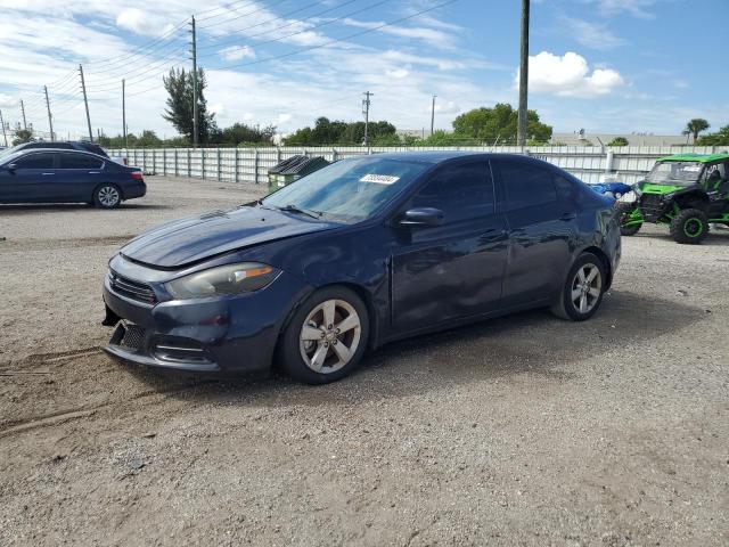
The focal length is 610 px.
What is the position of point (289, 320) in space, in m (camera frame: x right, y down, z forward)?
(-0.46, 0.29, 3.71)

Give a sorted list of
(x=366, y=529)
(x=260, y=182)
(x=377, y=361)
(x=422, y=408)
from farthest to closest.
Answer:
(x=260, y=182) → (x=377, y=361) → (x=422, y=408) → (x=366, y=529)

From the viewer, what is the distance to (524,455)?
3.14 metres

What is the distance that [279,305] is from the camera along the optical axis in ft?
11.9

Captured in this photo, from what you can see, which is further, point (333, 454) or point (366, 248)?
point (366, 248)

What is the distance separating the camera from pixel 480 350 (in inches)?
187

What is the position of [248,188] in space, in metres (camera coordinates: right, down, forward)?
(-5.21, -3.83, 27.39)

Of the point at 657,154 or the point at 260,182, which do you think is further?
the point at 260,182

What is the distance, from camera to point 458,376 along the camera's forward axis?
13.7ft

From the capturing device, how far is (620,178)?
15.8 metres

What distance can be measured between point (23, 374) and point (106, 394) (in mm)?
722

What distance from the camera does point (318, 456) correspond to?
3070mm

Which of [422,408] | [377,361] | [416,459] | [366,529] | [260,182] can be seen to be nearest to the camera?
[366,529]

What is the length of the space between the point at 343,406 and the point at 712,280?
20.4 ft

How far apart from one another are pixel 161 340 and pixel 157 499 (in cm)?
115

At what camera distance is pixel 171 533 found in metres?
2.45

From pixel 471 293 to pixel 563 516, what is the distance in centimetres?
222

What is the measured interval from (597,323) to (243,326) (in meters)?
3.55

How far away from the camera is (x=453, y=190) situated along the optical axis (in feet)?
15.4

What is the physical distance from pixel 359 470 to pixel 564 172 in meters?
3.64

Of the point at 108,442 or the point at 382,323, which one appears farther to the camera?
the point at 382,323

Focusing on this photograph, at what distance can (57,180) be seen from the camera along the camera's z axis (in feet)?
48.8

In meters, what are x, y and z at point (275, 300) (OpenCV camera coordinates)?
(-0.53, 0.16, 3.63)
